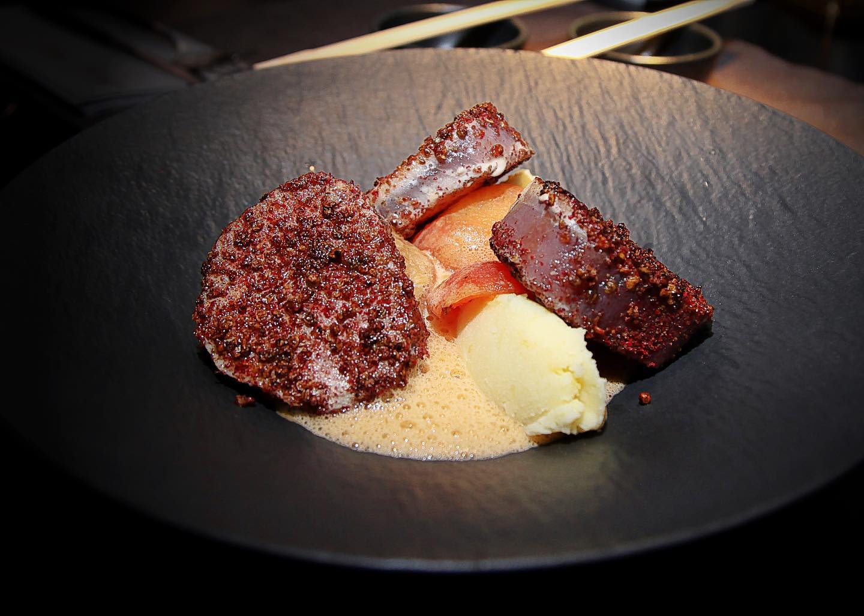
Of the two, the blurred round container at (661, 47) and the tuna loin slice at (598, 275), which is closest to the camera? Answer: tuna loin slice
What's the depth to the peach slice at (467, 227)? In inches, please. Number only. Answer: 13.7
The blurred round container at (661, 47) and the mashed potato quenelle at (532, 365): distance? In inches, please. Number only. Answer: 9.6
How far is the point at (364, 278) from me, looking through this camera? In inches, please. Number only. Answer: 12.2
